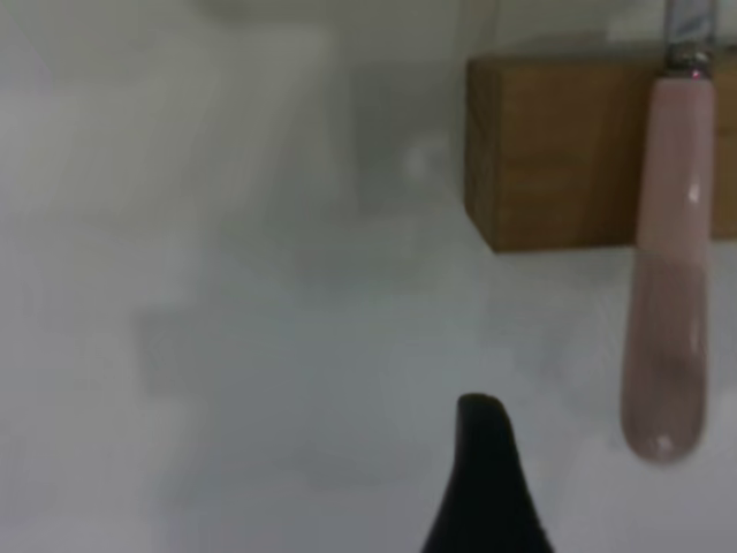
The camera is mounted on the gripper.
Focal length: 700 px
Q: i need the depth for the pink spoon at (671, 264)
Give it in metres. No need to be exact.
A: 0.11 m
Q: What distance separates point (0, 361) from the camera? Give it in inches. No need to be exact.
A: 7 in
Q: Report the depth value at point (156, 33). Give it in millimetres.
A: 145 mm
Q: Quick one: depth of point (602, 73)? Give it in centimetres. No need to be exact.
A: 12 cm
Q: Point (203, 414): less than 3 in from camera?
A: Nope
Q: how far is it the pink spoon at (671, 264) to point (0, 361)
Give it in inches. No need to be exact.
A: 6 in
